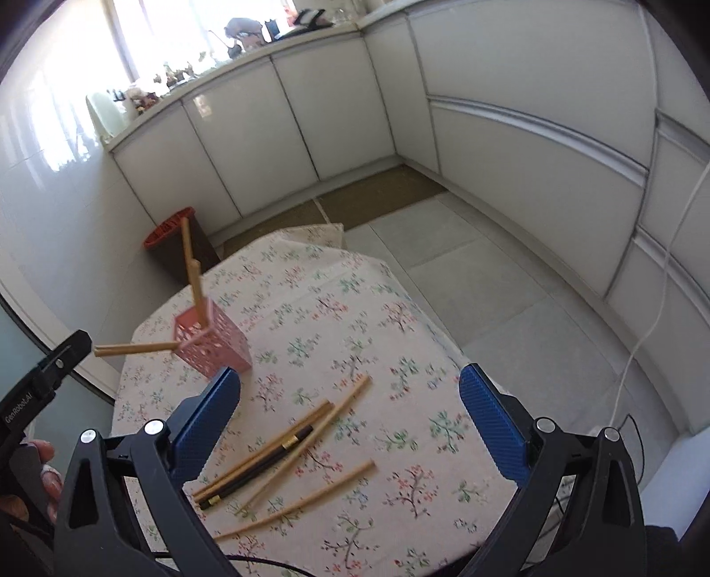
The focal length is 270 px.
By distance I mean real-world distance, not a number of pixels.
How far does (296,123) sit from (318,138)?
0.401 ft

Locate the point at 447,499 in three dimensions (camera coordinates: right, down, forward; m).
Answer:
(0.093, 0.197, 0.194)

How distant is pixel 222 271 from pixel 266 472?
0.427 m

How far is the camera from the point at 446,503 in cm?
19.2

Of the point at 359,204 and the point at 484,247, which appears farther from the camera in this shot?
the point at 359,204

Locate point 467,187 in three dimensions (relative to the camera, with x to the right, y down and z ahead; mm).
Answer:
(398, -360, 823)

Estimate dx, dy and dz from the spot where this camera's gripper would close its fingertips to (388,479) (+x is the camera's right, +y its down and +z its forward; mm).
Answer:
(37, 150, 97)

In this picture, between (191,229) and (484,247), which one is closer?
(484,247)

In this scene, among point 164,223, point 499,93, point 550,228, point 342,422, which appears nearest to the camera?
point 342,422

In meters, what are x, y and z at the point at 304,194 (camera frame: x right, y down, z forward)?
(-0.224, -0.477, 1.246)

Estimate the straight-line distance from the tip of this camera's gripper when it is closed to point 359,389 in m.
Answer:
0.191

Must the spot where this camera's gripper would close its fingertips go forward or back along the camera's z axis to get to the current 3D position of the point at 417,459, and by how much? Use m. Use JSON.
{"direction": "forward", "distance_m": 0.103}

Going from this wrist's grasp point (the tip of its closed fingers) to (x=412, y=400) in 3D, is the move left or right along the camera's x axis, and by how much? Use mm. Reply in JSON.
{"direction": "right", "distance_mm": 66}

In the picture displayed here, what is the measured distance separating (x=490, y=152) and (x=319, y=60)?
0.797 m

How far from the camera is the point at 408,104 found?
848 mm

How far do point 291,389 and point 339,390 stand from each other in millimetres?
65

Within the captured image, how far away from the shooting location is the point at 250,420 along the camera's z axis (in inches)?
12.29

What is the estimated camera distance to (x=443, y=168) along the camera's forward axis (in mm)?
905

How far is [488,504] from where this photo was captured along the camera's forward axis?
6.90 inches

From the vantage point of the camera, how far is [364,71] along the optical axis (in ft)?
2.937

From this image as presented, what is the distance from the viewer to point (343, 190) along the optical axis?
125.2 centimetres

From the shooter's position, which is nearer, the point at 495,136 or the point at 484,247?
the point at 495,136

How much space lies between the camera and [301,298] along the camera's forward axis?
0.437 meters

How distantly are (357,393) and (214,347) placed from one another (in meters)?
0.191

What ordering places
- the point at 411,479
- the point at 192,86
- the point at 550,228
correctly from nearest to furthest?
the point at 411,479 < the point at 550,228 < the point at 192,86

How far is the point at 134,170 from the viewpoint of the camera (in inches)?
32.91

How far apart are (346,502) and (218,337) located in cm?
24.5
